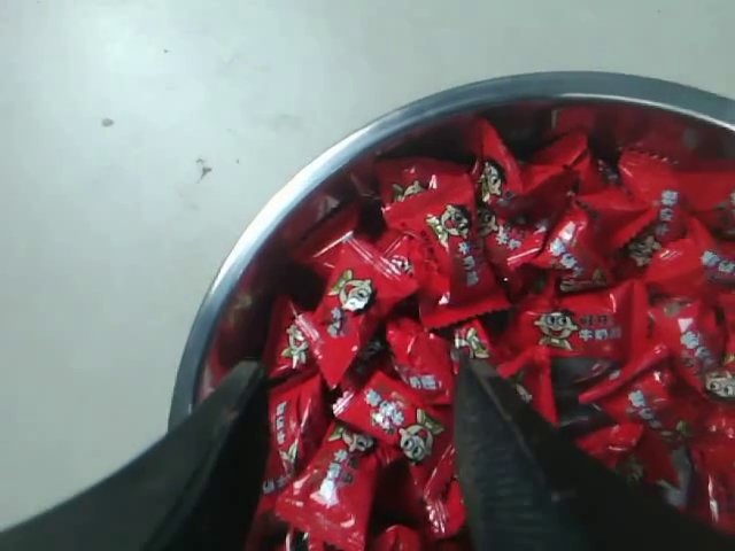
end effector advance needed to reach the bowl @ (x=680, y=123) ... 6.4 cm
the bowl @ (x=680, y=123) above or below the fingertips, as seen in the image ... Above
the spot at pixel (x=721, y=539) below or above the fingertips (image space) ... Below
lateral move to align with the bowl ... Right by 9.2 cm
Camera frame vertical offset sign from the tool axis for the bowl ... Up
